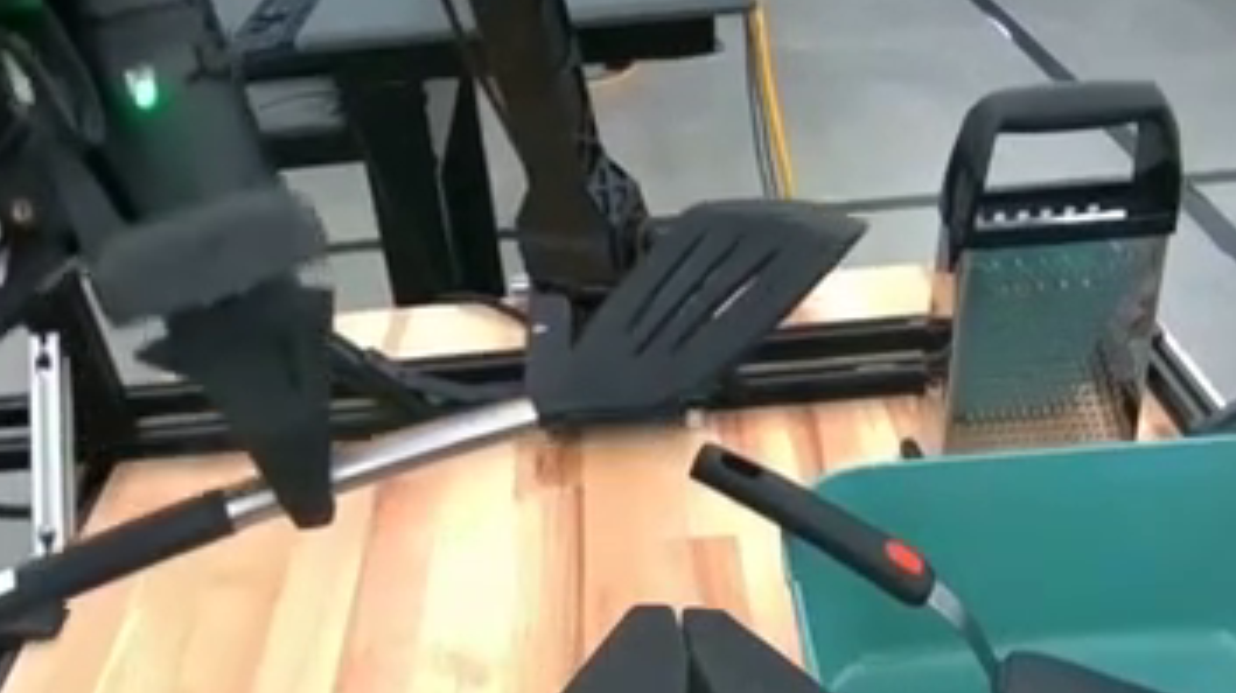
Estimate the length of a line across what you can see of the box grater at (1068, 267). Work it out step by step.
Real span: about 11.6 cm
Opposite edges: (943, 267), (1160, 267)
Span in pixels = 1160 - 943 = 217 px
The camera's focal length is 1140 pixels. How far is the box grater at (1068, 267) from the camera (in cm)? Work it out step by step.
Depth = focal length * real span / span in pixels = 1140 * 11.6 / 217 = 60.9 cm
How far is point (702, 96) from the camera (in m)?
3.712
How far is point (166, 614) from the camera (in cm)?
68.3
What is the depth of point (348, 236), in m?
3.076
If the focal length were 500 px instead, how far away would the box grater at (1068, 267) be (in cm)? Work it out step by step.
Depth = focal length * real span / span in pixels = 500 * 11.6 / 217 = 26.7 cm
